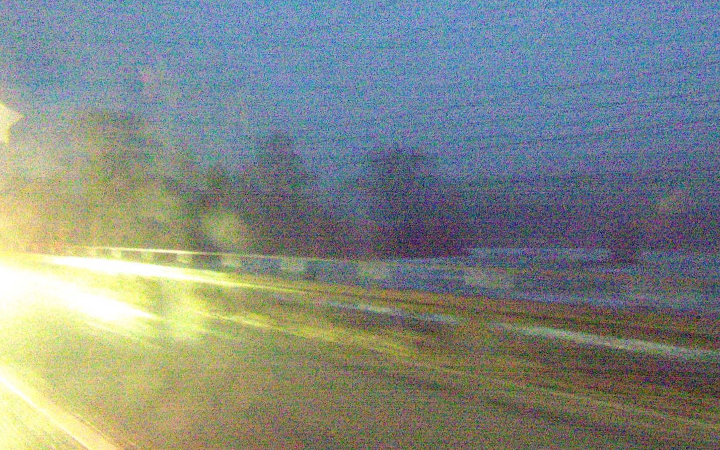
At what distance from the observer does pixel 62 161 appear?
8079cm

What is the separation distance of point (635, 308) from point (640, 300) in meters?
4.27

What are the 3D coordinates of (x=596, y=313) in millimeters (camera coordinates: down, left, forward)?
(3486, -9569, 19771)

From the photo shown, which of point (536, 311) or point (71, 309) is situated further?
point (536, 311)

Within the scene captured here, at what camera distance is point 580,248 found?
6.74 m

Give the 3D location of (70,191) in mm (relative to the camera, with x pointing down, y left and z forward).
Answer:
(-5128, 44427, 80473)

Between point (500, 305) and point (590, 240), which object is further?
point (500, 305)

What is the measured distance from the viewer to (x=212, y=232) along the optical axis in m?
79.9

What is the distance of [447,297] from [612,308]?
7.72 m

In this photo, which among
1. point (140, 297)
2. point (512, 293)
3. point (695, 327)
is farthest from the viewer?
point (512, 293)

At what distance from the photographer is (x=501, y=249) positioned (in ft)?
24.9

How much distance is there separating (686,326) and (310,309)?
17749 millimetres

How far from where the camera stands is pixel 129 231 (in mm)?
69277

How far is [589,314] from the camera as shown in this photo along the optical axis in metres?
19.8

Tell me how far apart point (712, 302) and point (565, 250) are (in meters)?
20.5

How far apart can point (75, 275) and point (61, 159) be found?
72.0 m

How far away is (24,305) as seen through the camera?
1103cm

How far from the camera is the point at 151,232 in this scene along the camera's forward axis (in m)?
68.8

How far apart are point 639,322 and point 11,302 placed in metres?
19.5

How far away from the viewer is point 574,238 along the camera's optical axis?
6.83 metres

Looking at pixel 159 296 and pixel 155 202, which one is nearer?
pixel 159 296

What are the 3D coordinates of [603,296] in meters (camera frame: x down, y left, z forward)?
(3.44, -12.13, 24.30)

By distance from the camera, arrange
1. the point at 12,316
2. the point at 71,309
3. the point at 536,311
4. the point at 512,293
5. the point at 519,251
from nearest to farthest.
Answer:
the point at 519,251 → the point at 12,316 → the point at 71,309 → the point at 536,311 → the point at 512,293
